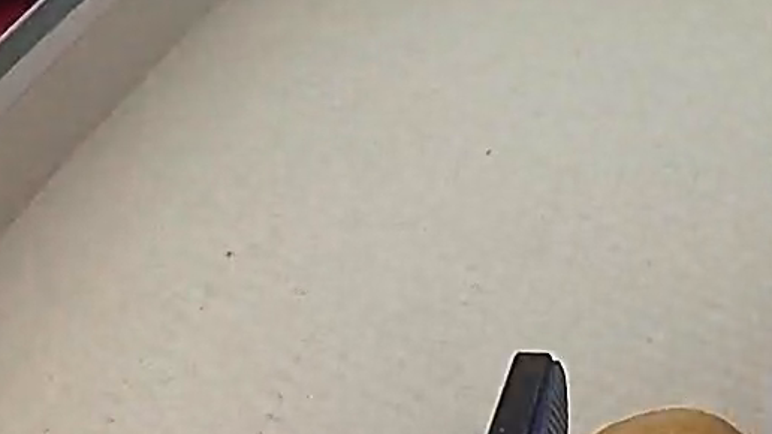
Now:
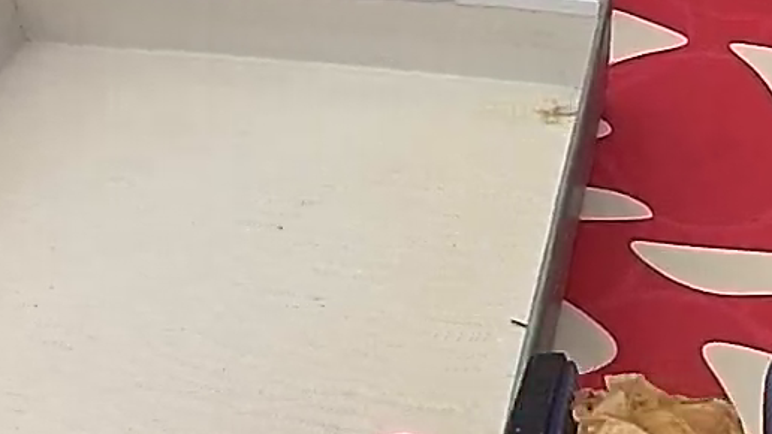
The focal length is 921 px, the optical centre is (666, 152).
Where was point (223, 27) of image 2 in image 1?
out of view
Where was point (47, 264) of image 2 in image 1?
[554, 116]
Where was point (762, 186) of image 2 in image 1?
out of view
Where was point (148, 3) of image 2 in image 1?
out of view
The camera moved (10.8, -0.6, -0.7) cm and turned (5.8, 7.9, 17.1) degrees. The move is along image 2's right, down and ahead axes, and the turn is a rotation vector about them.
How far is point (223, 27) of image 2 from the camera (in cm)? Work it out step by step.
Same point in image 1: out of view, so can't triangulate
Estimated depth: about 25.1 cm
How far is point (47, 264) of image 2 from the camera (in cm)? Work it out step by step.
Same point in image 1: (554, 116)
Lens distortion: too large to triangulate
Estimated depth: about 19.1 cm
